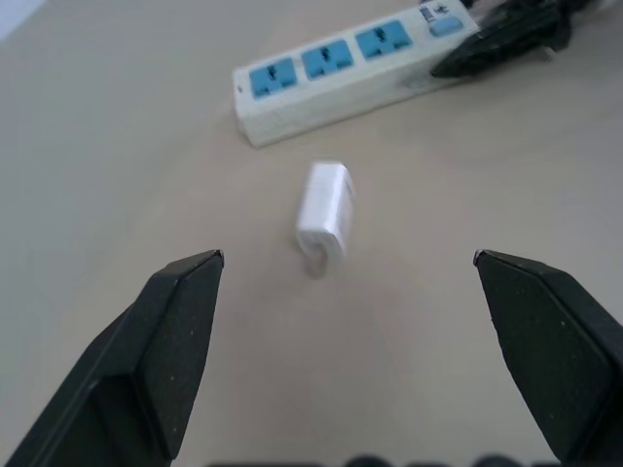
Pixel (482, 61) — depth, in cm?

24.5cm

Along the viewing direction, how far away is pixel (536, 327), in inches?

2.9in

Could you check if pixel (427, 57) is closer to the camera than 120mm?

no

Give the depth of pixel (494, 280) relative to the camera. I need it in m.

0.094m

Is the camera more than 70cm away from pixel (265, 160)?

no

